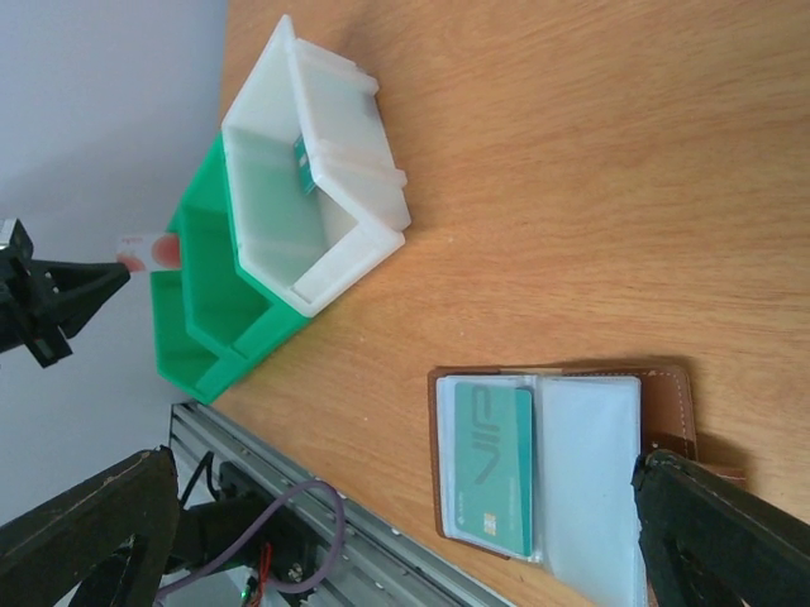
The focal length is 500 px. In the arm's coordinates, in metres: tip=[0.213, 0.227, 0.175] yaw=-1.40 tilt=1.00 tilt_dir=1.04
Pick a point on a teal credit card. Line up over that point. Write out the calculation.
Teal credit card: at (494, 414)
Going straight down, the gripper lands at: (714, 416)
Error right in the picture ≈ -0.107 m
Error up in the picture ≈ -0.007 m
Picture right, in the arm's axes = (cos(yaw), sin(yaw)) = (cos(-1.40), sin(-1.40)) = (0.170, -0.985)
Picture up, in the arm's axes = (-sin(yaw), cos(yaw)) = (0.985, 0.170)
Move = error right · picture right + error up · picture up = -0.107 · (0.170, -0.985) + (-0.007) · (0.985, 0.170) = (-0.025, 0.104) m
Goal = tip + move = (0.213, 0.227) + (-0.025, 0.104) = (0.188, 0.331) m
Distance to move = √((-0.025)² + 0.104²) = 0.107 m
Lined up before the move (within 0.02 m)? 0.107 ≥ 0.02, so no
